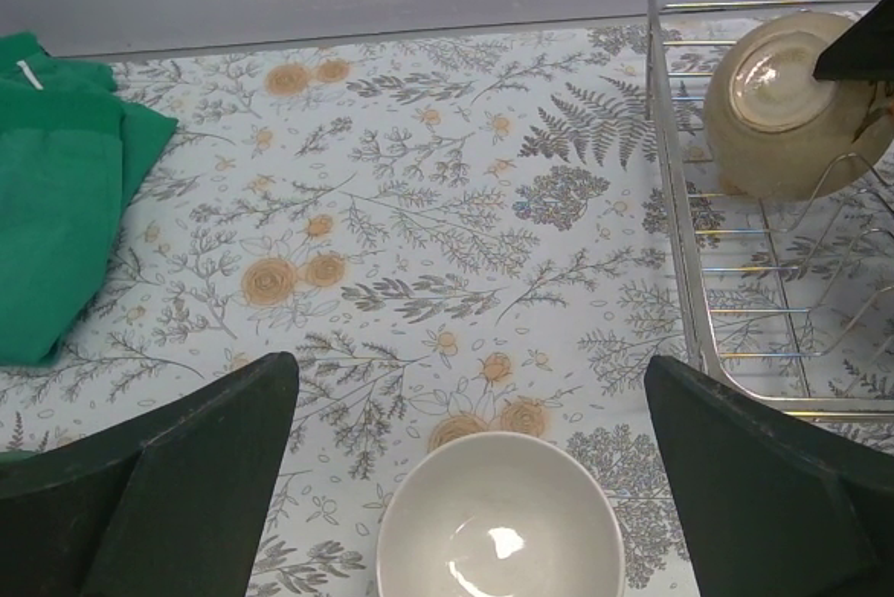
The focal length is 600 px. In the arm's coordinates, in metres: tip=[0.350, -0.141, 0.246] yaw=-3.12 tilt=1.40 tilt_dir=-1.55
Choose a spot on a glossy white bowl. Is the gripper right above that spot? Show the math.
Glossy white bowl: at (499, 551)
Where the gripper would land: (477, 523)
Offset right in the image ≈ 0.013 m
Offset up in the image ≈ -0.015 m
Image right, in the arm's axes = (cos(yaw), sin(yaw)) = (cos(-3.12), sin(-3.12)) = (-1.000, -0.022)
Image up, in the arm's axes = (-sin(yaw), cos(yaw)) = (0.022, -1.000)
Move = offset right · image right + offset up · image up = 0.013 · (-1.000, -0.022) + (-0.015) · (0.022, -1.000) = (-0.013, 0.015) m
New position = tip + move = (0.350, -0.141) + (-0.013, 0.015) = (0.337, -0.126) m
Length of the move = √((-0.013)² + 0.015²) = 0.01985 m
Lined up (within 0.02 m)? 0.01985 < 0.02, so yes
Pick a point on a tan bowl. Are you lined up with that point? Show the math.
Tan bowl: at (778, 124)
Where the gripper would land: (477, 523)
Offset right in the image ≈ 0.174 m
Offset up in the image ≈ 0.201 m
Image right, in the arm's axes = (cos(yaw), sin(yaw)) = (cos(-3.12), sin(-3.12)) = (-1.000, -0.022)
Image up, in the arm's axes = (-sin(yaw), cos(yaw)) = (0.022, -1.000)
Move = offset right · image right + offset up · image up = 0.174 · (-1.000, -0.022) + 0.201 · (0.022, -1.000) = (-0.170, -0.205) m
New position = tip + move = (0.350, -0.141) + (-0.170, -0.205) = (0.180, -0.346) m
Length of the move = √((-0.170)² + (-0.205)²) = 0.266 m
Lined up (within 0.02 m)? 0.266 ≥ 0.02, so no
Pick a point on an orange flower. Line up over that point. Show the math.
Orange flower: at (269, 280)
Where the gripper would land: (477, 523)
Offset right in the image ≈ -0.149 m
Offset up in the image ≈ 0.164 m
Image right, in the arm's axes = (cos(yaw), sin(yaw)) = (cos(-3.12), sin(-3.12)) = (-1.000, -0.022)
Image up, in the arm's axes = (-sin(yaw), cos(yaw)) = (0.022, -1.000)
Move = offset right · image right + offset up · image up = -0.149 · (-1.000, -0.022) + 0.164 · (0.022, -1.000) = (0.153, -0.161) m
New position = tip + move = (0.350, -0.141) + (0.153, -0.161) = (0.503, -0.302) m
Length of the move = √(0.153² + (-0.161)²) = 0.222 m
Already lined up (within 0.02 m)? 0.222 ≥ 0.02, so no
